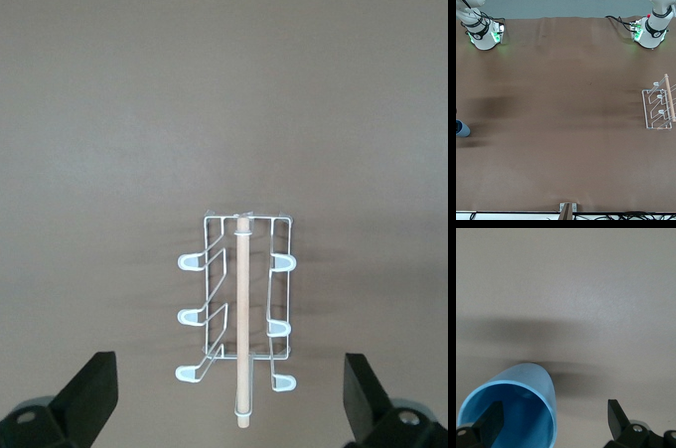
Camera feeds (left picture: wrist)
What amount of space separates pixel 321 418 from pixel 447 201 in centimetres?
40.4

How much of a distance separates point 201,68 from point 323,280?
37.1 centimetres

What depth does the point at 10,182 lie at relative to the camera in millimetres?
625

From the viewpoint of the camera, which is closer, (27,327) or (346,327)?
(346,327)

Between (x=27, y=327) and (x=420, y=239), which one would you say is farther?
(x=27, y=327)

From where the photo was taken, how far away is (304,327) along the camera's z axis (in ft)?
1.986

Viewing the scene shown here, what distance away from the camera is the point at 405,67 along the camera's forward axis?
0.548 meters

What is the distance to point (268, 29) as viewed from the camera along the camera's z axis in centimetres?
56.2

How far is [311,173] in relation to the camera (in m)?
0.578

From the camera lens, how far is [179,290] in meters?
0.618

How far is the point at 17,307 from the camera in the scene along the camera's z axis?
64.7 cm

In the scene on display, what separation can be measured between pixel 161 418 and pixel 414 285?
18.47 inches

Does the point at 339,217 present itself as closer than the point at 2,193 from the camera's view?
Yes

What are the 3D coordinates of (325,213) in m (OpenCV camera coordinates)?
(0.156, -0.015, 0.582)

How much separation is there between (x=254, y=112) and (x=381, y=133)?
193mm

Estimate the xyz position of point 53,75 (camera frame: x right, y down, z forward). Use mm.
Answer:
(-255, -222, 600)

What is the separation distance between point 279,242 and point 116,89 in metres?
0.336

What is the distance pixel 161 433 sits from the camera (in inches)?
25.53

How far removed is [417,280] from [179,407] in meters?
0.439

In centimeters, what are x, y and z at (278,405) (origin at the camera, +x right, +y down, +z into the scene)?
(9.1, 29.9, 62.4)

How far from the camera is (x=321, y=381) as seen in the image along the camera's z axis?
0.612 meters
